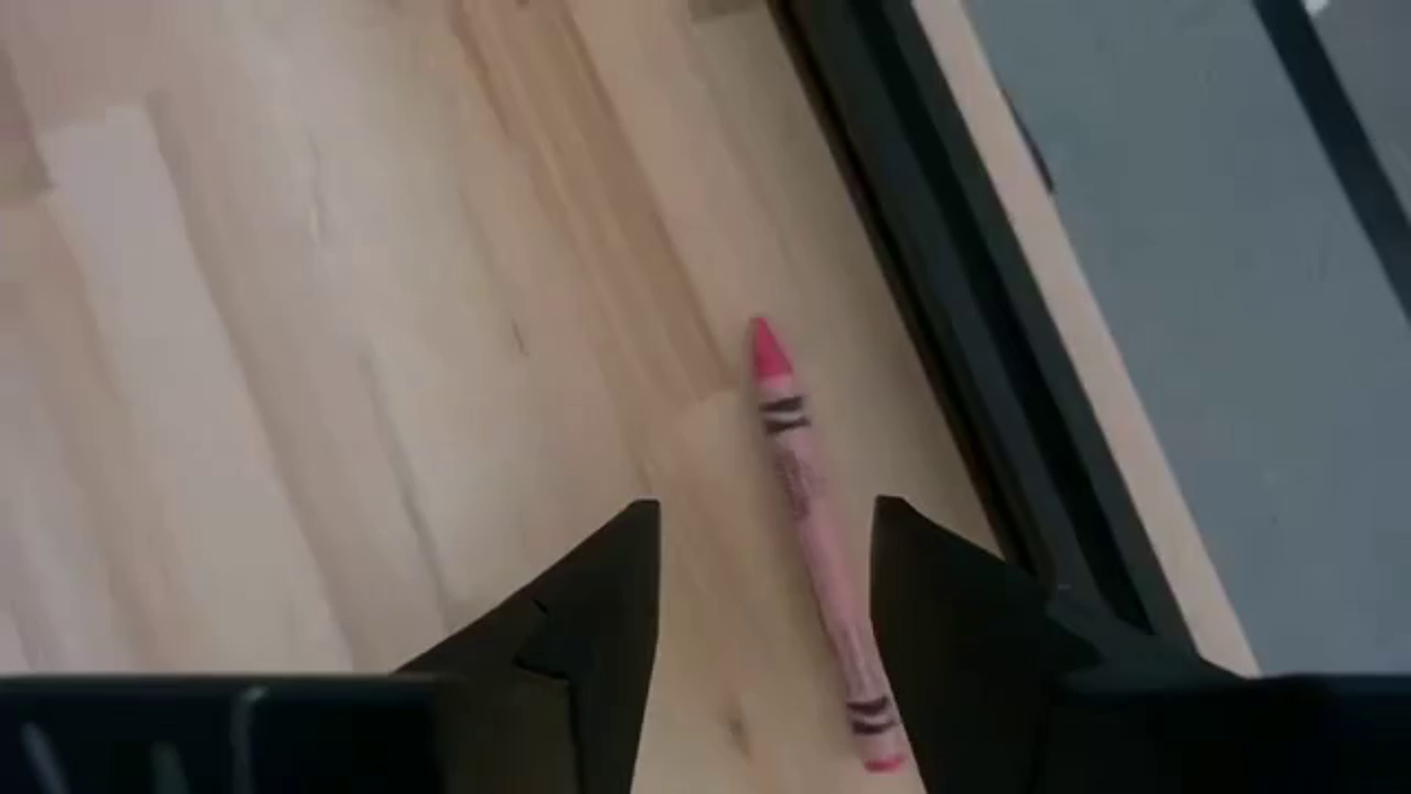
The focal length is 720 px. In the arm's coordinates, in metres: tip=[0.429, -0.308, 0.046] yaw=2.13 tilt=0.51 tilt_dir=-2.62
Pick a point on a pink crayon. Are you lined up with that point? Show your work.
Pink crayon: at (810, 530)
Where the gripper would land: (744, 521)
Error right in the picture ≈ 0.014 m
Error up in the picture ≈ -0.002 m
Picture right, in the arm's axes = (cos(yaw), sin(yaw)) = (cos(2.13), sin(2.13)) = (-0.531, 0.848)
Picture up, in the arm's axes = (-sin(yaw), cos(yaw)) = (-0.848, -0.531)
Move = error right × picture right + error up × picture up = 0.014 × (-0.531, 0.848) + (-0.002) × (-0.848, -0.531) = (-0.006, 0.013) m
New position = tip + move = (0.429, -0.308) + (-0.006, 0.013) = (0.423, -0.295) m
Distance to move = √((-0.006)² + 0.013²) = 0.014 m
Lined up (within 0.02 m)? 0.014 < 0.02, so yes
